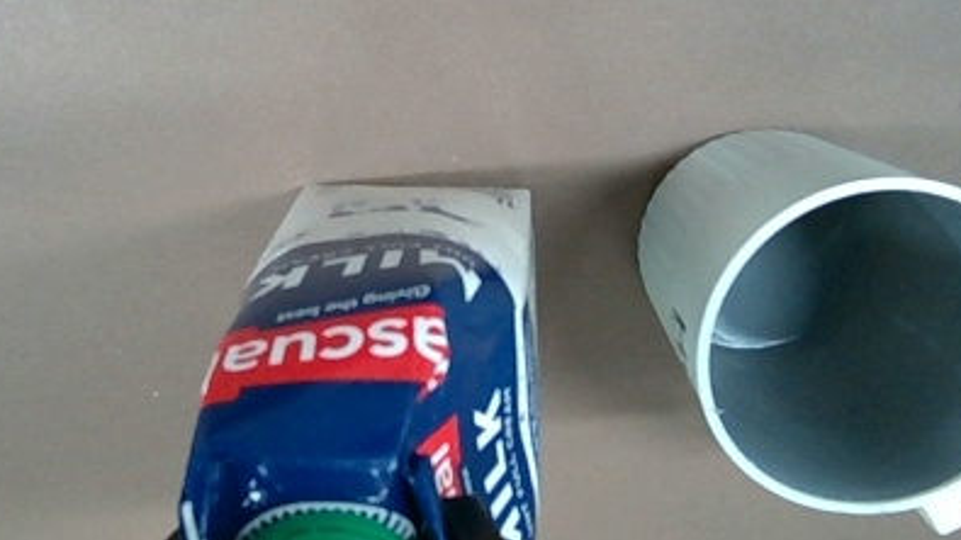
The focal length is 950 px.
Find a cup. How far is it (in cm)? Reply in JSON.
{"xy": [862, 317], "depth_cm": 29.2}
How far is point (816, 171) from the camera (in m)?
0.23
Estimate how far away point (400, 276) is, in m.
0.18
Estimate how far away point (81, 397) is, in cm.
34.1
